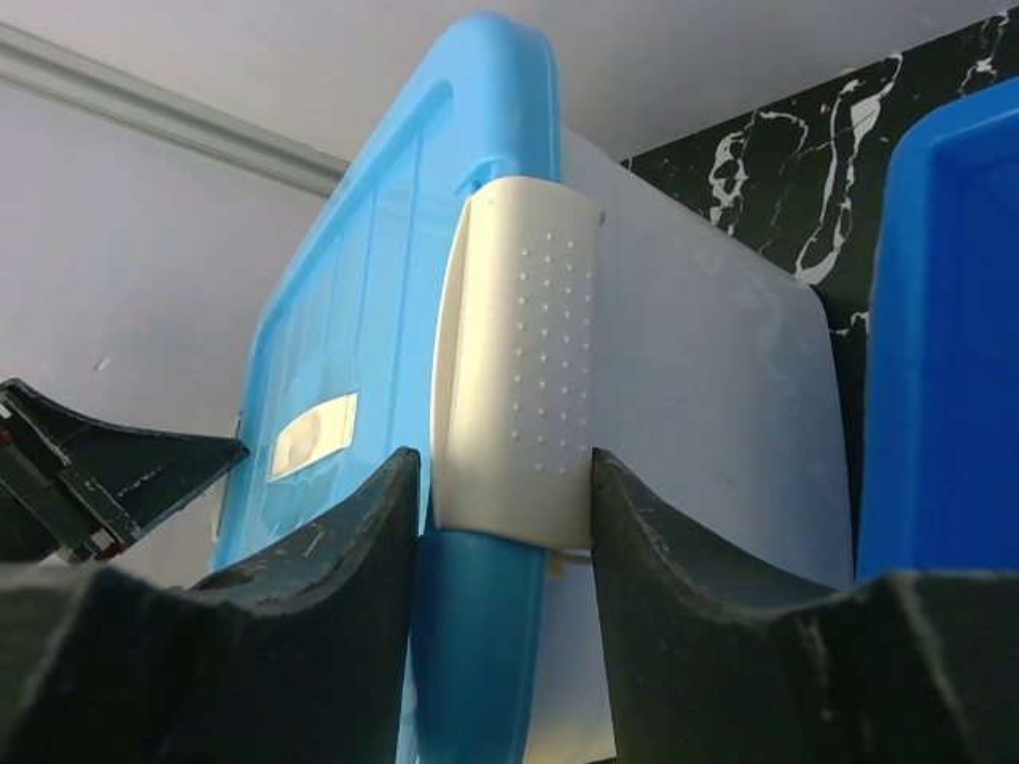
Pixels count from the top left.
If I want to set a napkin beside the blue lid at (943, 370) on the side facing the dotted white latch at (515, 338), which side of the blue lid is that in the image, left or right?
left

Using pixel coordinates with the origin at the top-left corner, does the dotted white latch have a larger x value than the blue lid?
no

